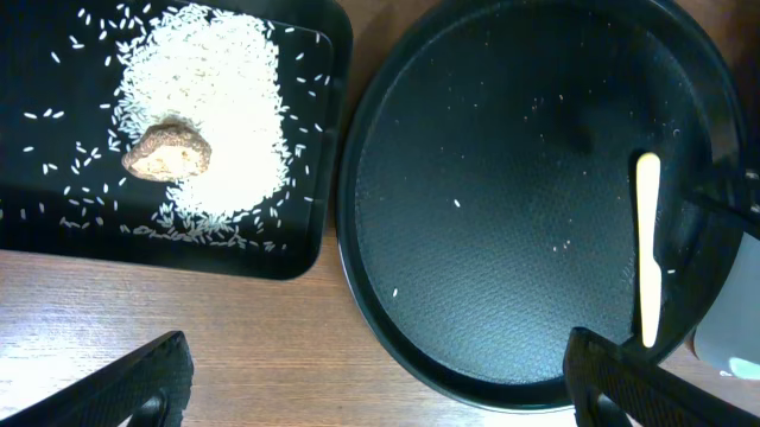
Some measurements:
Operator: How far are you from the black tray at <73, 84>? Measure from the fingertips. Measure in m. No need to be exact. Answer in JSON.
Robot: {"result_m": 0.29}
